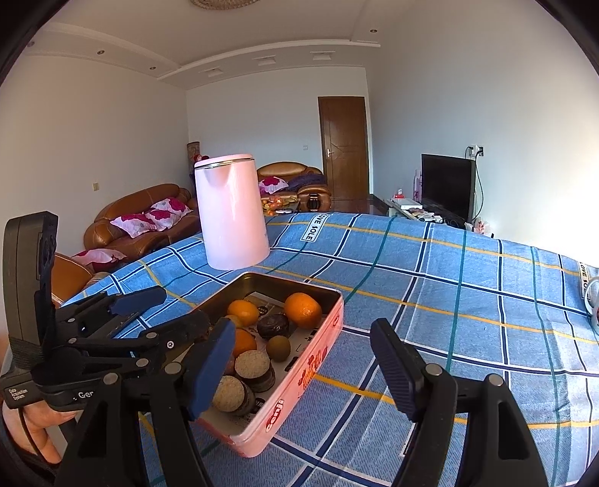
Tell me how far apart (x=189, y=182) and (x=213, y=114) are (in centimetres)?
141.8

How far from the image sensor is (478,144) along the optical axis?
1201 millimetres

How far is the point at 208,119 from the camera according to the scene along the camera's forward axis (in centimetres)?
383.7

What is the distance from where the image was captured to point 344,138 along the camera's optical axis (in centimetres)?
405.8

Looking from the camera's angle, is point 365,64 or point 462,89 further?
point 365,64

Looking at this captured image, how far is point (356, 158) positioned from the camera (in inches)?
164.86

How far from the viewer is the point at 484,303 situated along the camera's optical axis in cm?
25.8

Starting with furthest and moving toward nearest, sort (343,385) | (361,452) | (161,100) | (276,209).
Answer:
(161,100) > (276,209) > (343,385) > (361,452)

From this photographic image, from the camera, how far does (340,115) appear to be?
12.745 feet

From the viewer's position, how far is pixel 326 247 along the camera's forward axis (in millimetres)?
460

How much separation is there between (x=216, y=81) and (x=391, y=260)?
191.17 inches

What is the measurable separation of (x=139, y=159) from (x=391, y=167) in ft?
12.30

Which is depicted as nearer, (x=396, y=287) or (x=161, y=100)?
(x=396, y=287)

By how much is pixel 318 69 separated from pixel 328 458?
191.23 inches

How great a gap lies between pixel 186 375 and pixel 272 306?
251 millimetres

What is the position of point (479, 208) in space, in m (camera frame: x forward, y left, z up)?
(1.297, -1.286, 0.276)

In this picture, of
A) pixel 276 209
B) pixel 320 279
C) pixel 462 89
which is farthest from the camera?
pixel 276 209

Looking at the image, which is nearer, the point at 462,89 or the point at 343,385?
the point at 343,385

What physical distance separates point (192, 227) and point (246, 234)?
7.280 ft

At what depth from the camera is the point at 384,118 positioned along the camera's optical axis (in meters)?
3.10

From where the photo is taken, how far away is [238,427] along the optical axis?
0.15 metres

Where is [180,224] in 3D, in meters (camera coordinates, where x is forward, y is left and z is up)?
(2.370, 1.327, 0.231)

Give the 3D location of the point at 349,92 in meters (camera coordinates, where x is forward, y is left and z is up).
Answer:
(3.688, -0.922, 2.871)
